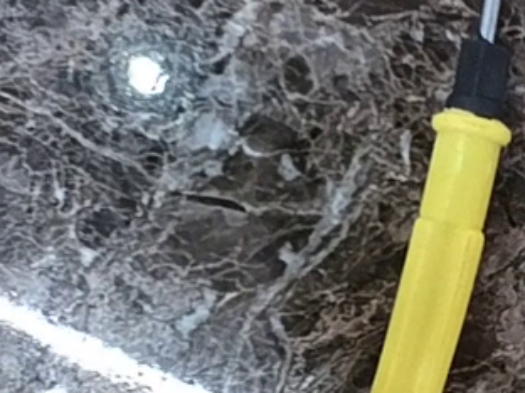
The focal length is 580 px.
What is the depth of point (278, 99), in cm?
15.1
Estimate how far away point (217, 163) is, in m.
0.154
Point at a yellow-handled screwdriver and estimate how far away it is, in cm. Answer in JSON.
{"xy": [440, 271], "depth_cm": 12.6}
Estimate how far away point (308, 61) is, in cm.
14.9
